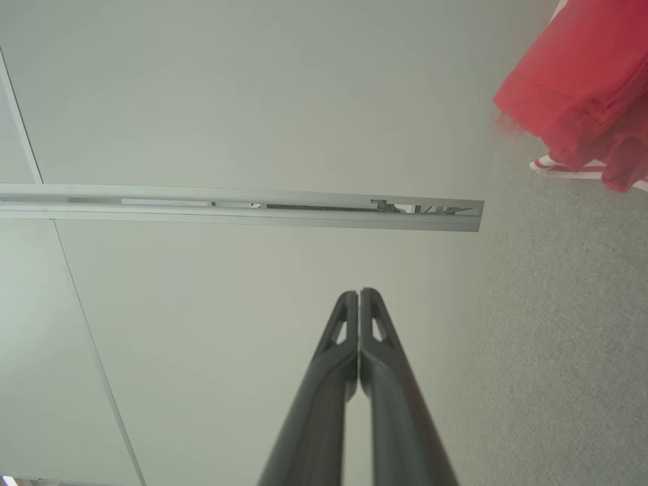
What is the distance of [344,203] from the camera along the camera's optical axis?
0.738 m

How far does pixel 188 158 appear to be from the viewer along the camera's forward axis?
2.461 feet

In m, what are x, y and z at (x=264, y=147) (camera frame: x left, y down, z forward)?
(0.121, -0.197, 0.726)

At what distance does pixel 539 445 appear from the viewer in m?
0.210

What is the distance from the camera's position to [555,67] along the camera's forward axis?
0.505 ft

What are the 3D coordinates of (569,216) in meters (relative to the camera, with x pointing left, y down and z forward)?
(-0.166, -0.019, 0.211)

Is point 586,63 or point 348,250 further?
point 348,250

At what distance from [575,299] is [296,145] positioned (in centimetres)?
61.4

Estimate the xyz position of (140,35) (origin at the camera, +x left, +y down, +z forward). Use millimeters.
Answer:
(351, -397, 695)

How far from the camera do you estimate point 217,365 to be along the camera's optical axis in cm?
87.4

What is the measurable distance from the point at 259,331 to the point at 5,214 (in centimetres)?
63.8

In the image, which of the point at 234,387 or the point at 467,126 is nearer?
the point at 467,126

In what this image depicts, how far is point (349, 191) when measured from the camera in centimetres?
72.7

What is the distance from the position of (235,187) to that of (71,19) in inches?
17.06

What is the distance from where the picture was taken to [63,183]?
2.612ft

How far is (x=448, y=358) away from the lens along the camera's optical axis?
0.785m

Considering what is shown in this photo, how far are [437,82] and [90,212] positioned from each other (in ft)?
2.592

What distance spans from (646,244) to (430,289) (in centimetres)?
62.4

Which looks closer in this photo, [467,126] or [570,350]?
[570,350]

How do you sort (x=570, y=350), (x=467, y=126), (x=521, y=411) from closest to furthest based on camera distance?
(x=570, y=350) → (x=521, y=411) → (x=467, y=126)

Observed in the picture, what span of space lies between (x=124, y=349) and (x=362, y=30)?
926 mm

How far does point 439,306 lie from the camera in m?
0.759

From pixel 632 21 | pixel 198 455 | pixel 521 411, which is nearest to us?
pixel 632 21
